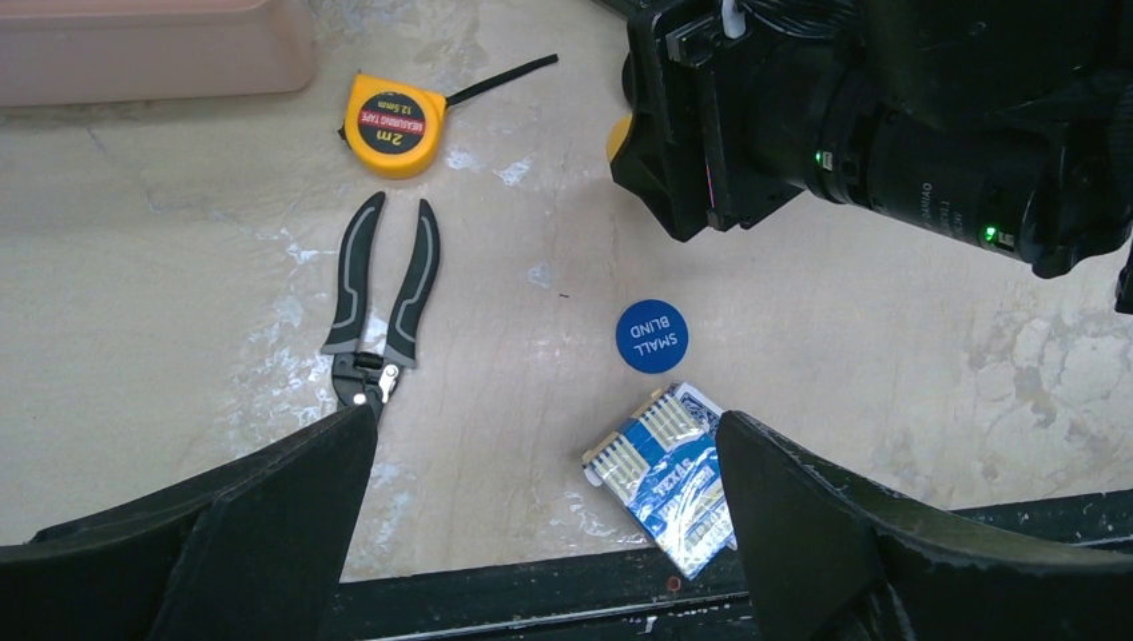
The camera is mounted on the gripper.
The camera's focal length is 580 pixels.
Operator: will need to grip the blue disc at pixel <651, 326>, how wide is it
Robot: Around 48 mm
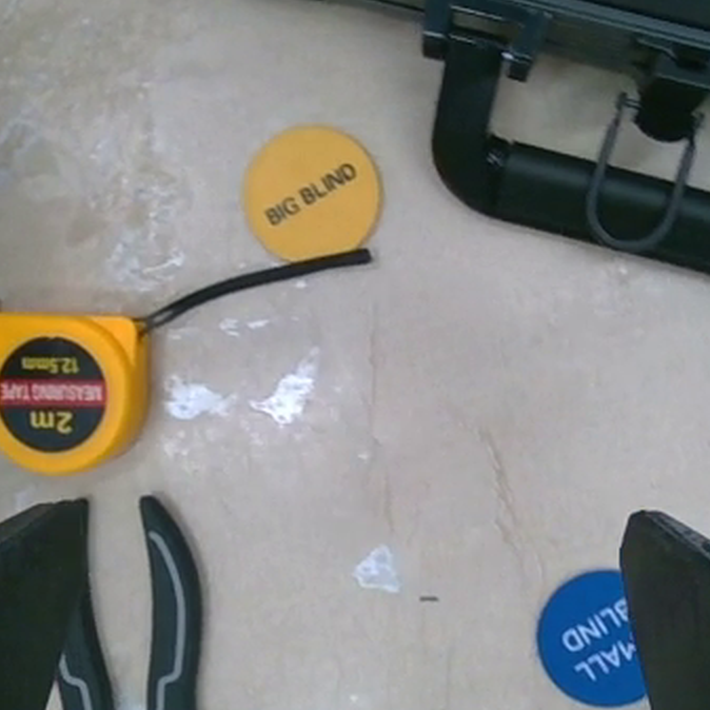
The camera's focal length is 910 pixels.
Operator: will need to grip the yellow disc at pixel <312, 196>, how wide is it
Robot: Around 48 mm
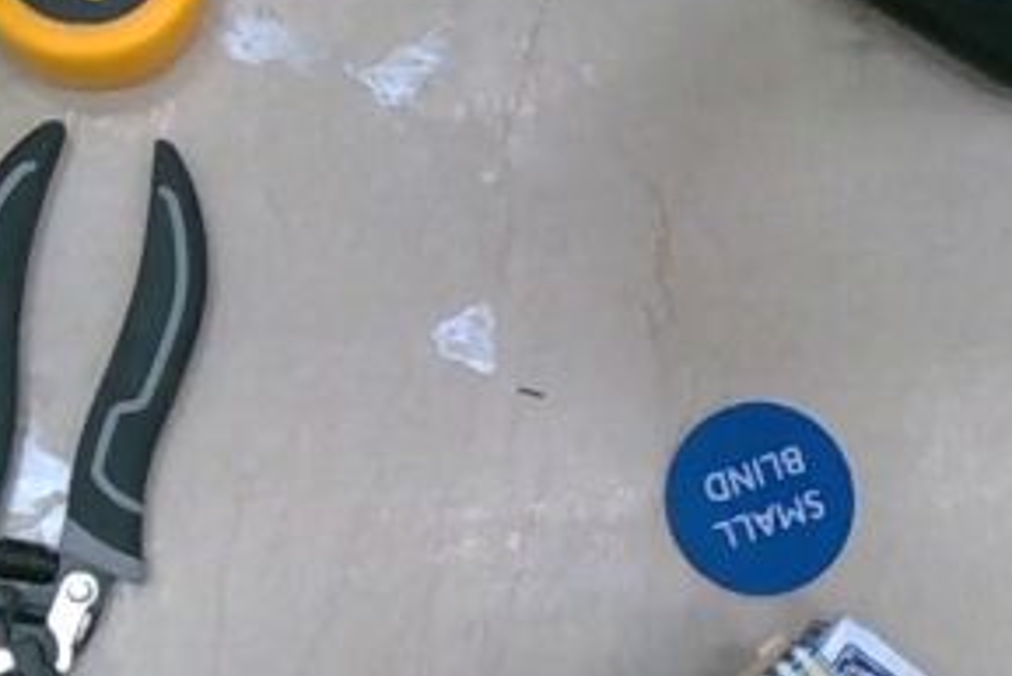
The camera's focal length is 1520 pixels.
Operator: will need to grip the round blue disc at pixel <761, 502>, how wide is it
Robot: Around 48 mm
